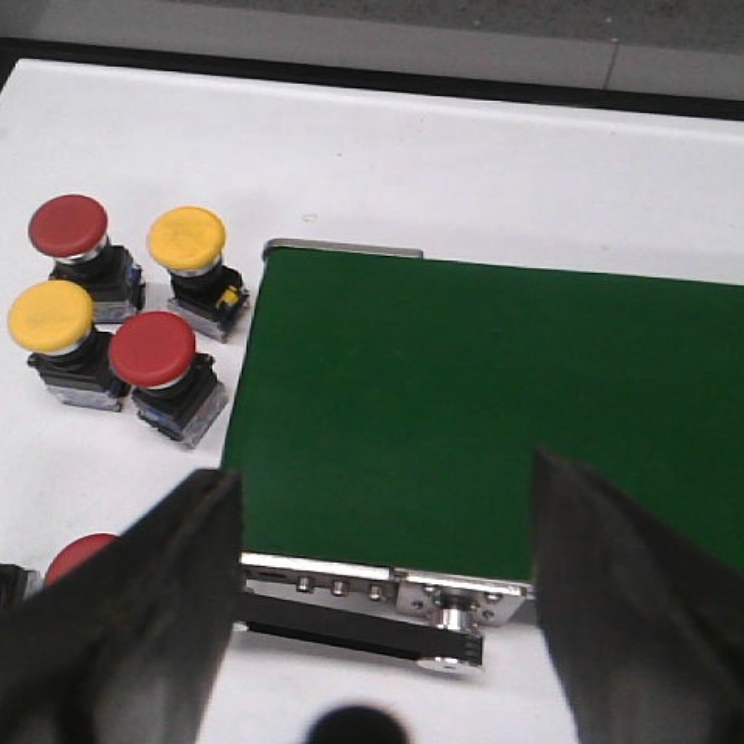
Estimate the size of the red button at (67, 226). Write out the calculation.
Actual size ≈ 3.6 cm
Opposite edges: (30, 226), (106, 226)
Size in pixels = 106 - 30 = 76 px
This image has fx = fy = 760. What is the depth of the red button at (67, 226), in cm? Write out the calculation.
Depth = focal length * actual size / size in pixels = 760 * 3.6 / 76 = 36.0 cm
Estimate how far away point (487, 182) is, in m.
0.481
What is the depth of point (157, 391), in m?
0.353
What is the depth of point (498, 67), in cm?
50.4
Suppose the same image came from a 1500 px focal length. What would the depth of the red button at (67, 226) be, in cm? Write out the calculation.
Depth = focal length * actual size / size in pixels = 1500 * 3.6 / 76 = 71.1 cm
